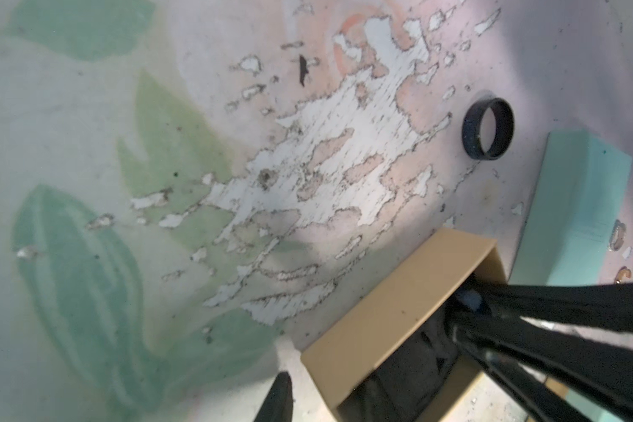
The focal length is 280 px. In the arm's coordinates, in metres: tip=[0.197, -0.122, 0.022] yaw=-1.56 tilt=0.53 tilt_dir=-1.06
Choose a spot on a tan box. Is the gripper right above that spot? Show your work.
Tan box: at (355, 349)
Spot straight below the gripper: (326, 375)
Gap right in the image ≈ 0.009 m
Gap up in the image ≈ 0.010 m
Image right, in the arm's axes = (cos(yaw), sin(yaw)) = (cos(-1.56), sin(-1.56)) = (0.011, -1.000)
Image up, in the arm's axes = (-sin(yaw), cos(yaw)) = (1.000, 0.011)
Move = gap right · image right + gap up · image up = 0.009 · (0.011, -1.000) + 0.010 · (1.000, 0.011) = (0.010, -0.009) m
Target = tip + move = (0.197, -0.122) + (0.010, -0.009) = (0.207, -0.131) m
Length of the move = √(0.010² + (-0.009)²) = 0.013 m
Lined up (within 0.02 m)? 0.013 < 0.02, so yes
